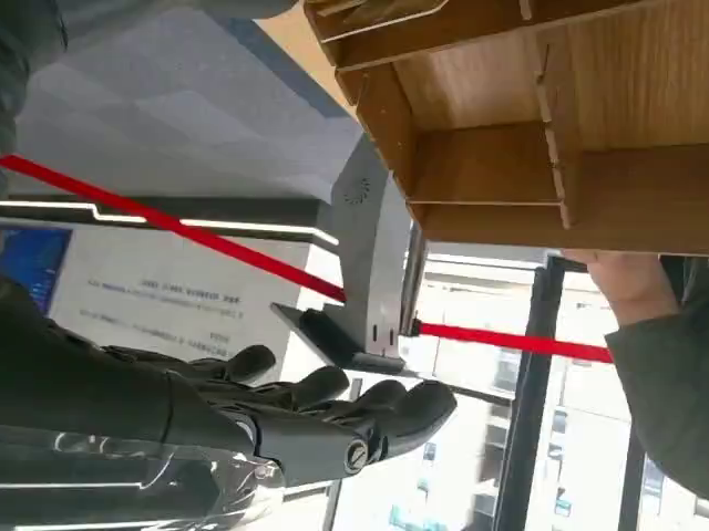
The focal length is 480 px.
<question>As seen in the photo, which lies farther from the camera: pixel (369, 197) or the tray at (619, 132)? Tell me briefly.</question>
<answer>pixel (369, 197)</answer>
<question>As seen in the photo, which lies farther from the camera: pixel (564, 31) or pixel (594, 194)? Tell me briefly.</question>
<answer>pixel (594, 194)</answer>
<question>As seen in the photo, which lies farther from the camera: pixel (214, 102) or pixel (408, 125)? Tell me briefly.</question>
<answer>pixel (214, 102)</answer>
